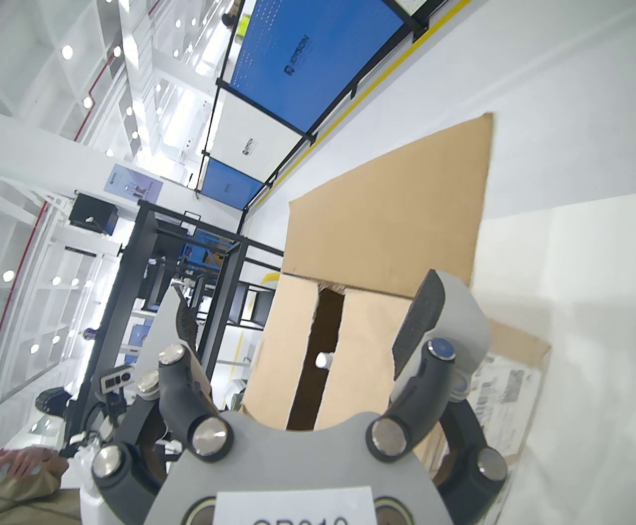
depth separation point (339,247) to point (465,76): 874 mm
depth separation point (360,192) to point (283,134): 2446 mm
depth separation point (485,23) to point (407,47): 584 mm
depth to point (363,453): 60 mm
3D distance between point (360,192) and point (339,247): 61 mm
